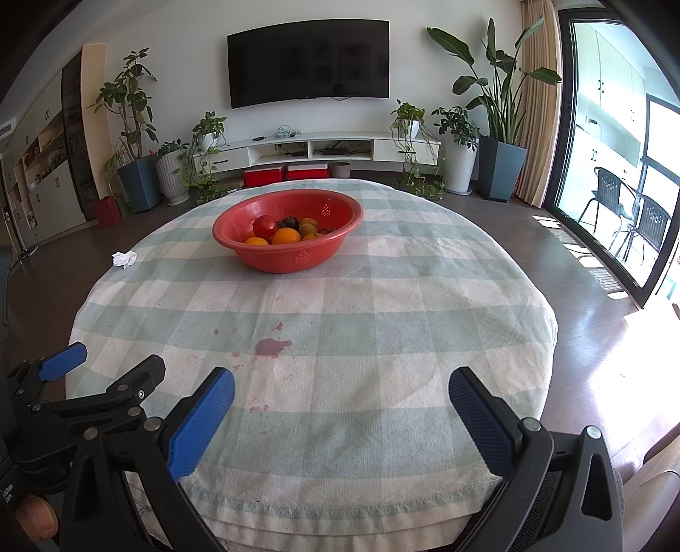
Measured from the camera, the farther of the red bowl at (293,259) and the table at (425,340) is the red bowl.
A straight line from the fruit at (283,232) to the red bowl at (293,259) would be 64 mm long.
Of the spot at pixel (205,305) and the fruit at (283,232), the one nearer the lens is the spot at pixel (205,305).
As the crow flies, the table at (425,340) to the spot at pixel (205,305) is 239 mm.
